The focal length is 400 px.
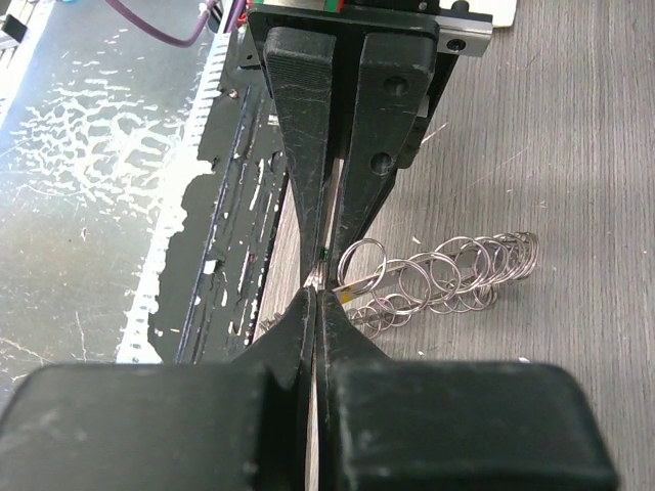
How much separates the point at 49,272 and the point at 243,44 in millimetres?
314

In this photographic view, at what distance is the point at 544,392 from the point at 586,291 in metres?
0.255

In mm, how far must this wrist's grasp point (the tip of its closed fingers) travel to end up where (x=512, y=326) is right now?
162

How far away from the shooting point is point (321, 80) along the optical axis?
0.419ft

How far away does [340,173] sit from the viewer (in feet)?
0.535

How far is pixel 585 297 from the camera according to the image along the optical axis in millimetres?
242

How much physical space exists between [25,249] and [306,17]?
467 millimetres

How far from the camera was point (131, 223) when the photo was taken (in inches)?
15.66

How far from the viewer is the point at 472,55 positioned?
0.430ft

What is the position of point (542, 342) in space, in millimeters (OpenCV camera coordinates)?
(135, 56, 243)

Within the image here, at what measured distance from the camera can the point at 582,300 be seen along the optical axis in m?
0.242

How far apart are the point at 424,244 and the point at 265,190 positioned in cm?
14.7

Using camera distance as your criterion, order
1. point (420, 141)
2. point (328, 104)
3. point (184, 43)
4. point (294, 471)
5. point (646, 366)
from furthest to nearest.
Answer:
point (184, 43) > point (646, 366) > point (420, 141) > point (328, 104) > point (294, 471)

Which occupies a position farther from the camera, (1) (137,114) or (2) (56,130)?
(2) (56,130)

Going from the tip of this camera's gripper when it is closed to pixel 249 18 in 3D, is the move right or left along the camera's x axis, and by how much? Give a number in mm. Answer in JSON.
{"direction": "left", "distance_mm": 21}

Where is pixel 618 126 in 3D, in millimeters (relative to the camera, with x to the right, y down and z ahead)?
(198, -83, 265)

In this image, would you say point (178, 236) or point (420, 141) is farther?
point (178, 236)

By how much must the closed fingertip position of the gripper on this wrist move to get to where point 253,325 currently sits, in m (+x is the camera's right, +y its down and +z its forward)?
(-0.052, 0.042, 0.168)

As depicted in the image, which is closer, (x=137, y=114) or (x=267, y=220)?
(x=267, y=220)

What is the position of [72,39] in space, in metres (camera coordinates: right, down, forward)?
(-0.346, -0.292, 0.550)

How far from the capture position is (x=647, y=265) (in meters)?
0.236

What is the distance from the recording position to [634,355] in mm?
225

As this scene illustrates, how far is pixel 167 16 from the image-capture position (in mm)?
489

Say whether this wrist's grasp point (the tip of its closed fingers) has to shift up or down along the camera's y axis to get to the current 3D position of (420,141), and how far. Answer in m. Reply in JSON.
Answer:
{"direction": "up", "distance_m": 0.067}

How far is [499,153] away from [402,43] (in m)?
0.199

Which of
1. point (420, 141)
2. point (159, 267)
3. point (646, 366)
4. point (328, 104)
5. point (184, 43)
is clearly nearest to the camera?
point (328, 104)

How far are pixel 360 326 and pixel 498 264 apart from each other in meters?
0.102
